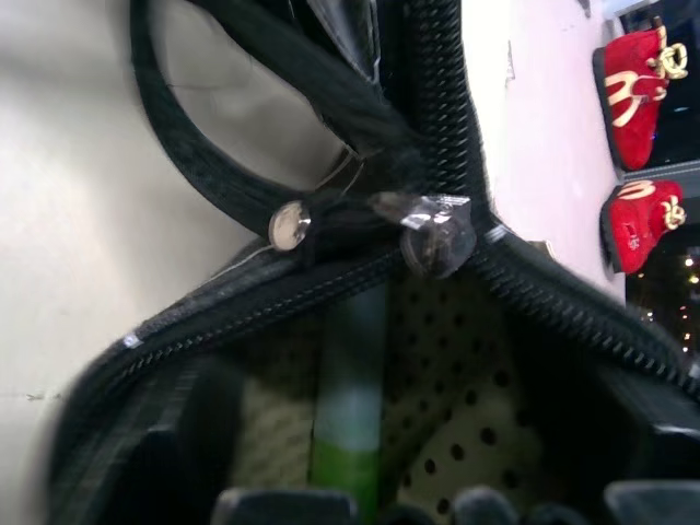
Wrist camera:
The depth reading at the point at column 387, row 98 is 64 millimeters.
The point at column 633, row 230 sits 474 millimeters from the camera.
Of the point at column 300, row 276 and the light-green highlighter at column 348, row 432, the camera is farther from the light-green highlighter at column 348, row 432.
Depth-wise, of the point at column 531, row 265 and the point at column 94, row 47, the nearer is the point at column 531, row 265.
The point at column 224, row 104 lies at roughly 129 millimeters from the camera.
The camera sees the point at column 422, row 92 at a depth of 61 millimeters.
